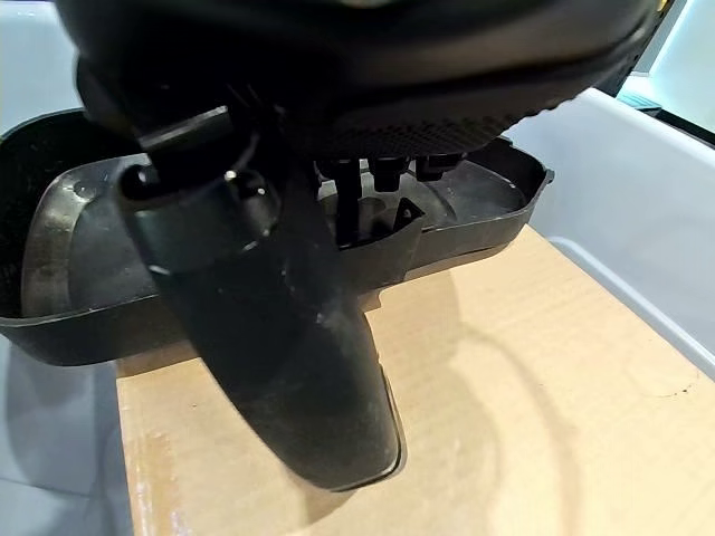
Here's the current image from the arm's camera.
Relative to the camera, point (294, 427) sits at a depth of 8.1 centimeters.
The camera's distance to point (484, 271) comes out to 22.5 centimeters.
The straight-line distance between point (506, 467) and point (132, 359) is 17.8 centimeters.
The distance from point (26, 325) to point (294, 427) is 10.7 centimeters.
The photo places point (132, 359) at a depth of 16.0 centimeters.
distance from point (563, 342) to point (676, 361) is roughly 6.4 centimeters
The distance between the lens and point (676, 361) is 18.9 centimeters.
